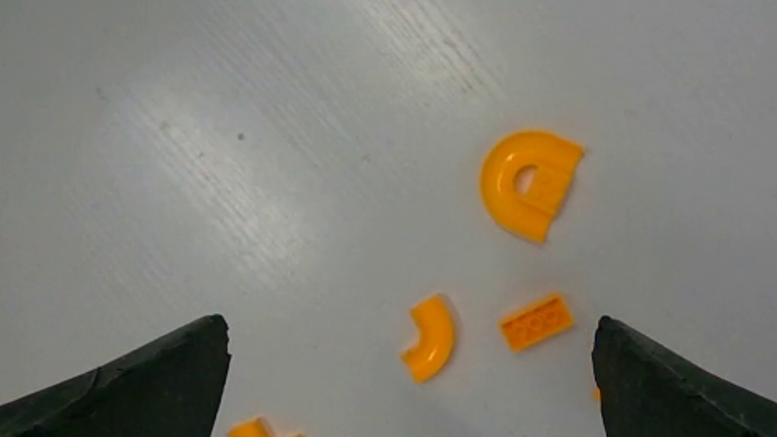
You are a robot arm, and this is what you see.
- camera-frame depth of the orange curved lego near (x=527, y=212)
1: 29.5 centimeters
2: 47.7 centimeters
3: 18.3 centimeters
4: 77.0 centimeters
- 1: 29.5 centimeters
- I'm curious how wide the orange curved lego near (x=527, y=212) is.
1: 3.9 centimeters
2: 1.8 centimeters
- 1: 3.9 centimeters
